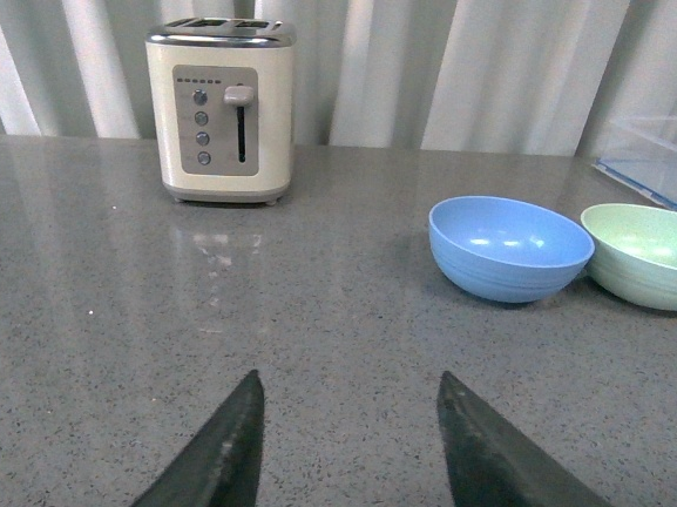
What's the sideways correction so the jaws line up with the green bowl at (634, 263)?
Right by 25.4 cm.
What is the separation between the fingertips and the blue bowl at (510, 251)?
39.0 cm.
Would the hand remain short of the green bowl at (634, 263) following a 51 cm forward move along its axis? Yes or no?
No.
